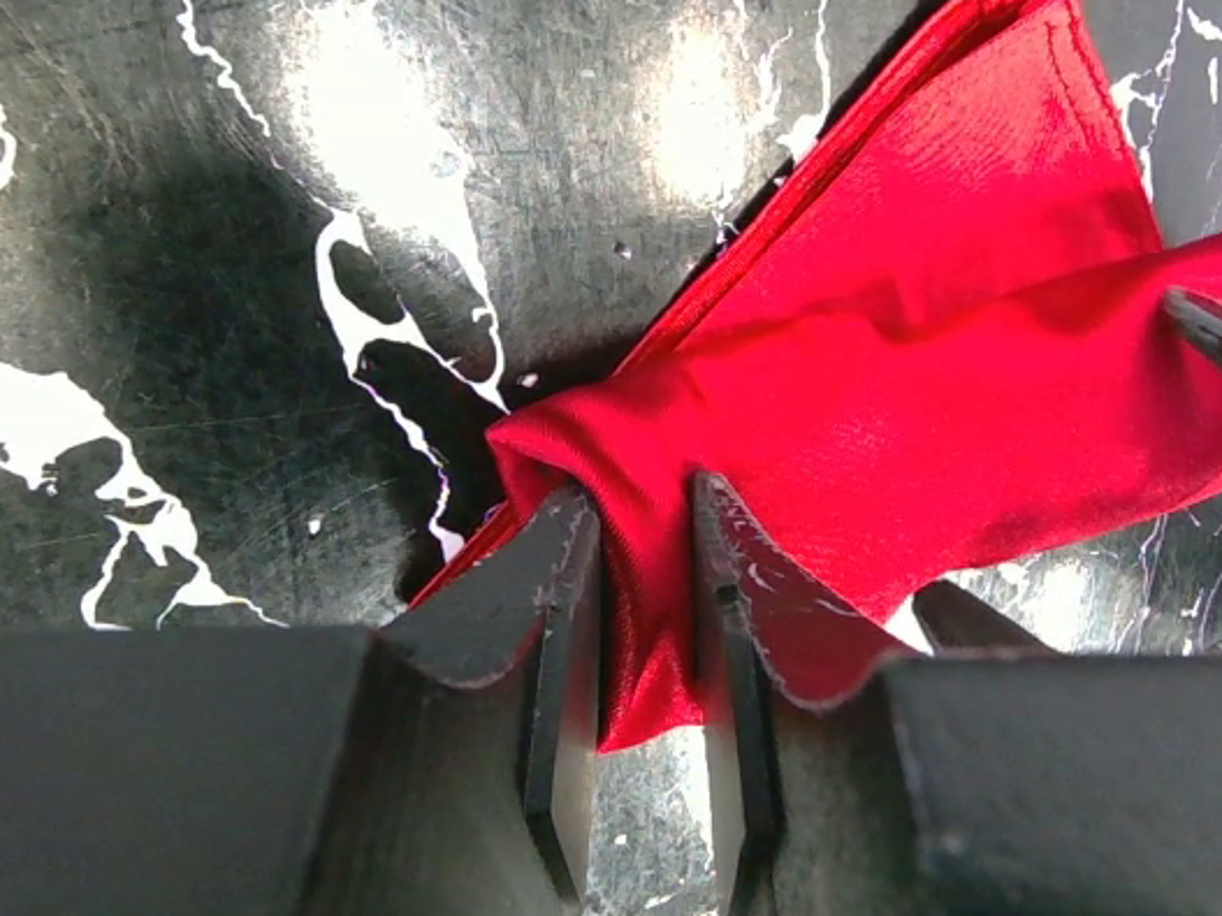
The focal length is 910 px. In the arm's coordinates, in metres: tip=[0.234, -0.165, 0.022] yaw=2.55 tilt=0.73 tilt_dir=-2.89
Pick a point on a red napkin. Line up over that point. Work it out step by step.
Red napkin: at (928, 365)
Spot straight below the gripper: (614, 456)
Error right in the image ~ 0.050 m
Error up in the image ~ 0.017 m
Image right, in the arm's axes = (cos(yaw), sin(yaw)) = (cos(2.55), sin(2.55)) = (-0.830, 0.558)
Image up, in the arm's axes = (-sin(yaw), cos(yaw)) = (-0.558, -0.830)
Move = error right * image right + error up * image up = 0.050 * (-0.830, 0.558) + 0.017 * (-0.558, -0.830) = (-0.051, 0.014) m
Goal = tip + move = (0.234, -0.165) + (-0.051, 0.014) = (0.183, -0.151) m
Distance to move = sqrt((-0.051)**2 + 0.014**2) = 0.053 m
Lined up to begin with (within 0.02 m)? 0.053 >= 0.02, so no
